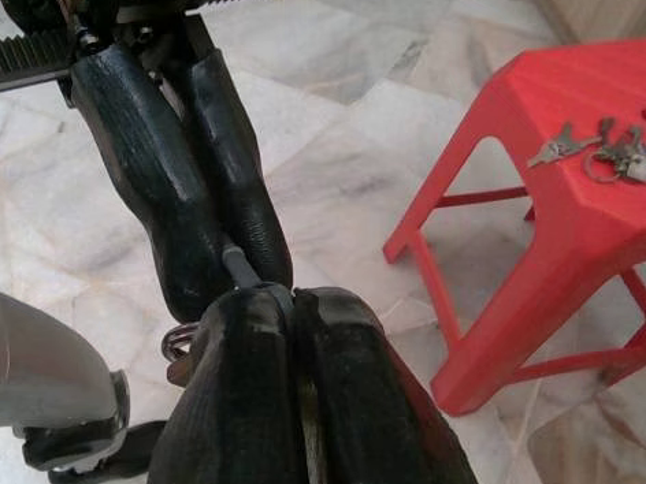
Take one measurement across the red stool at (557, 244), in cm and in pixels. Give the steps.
Physical span ≈ 43.8 cm
Opposite edges: (537, 51), (570, 369)
Span in the image = sqrt((570 - 537)^2 + (369 - 51)^2) = 320 px
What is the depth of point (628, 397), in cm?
45.9
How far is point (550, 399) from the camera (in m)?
0.887
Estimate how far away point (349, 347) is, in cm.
7.1
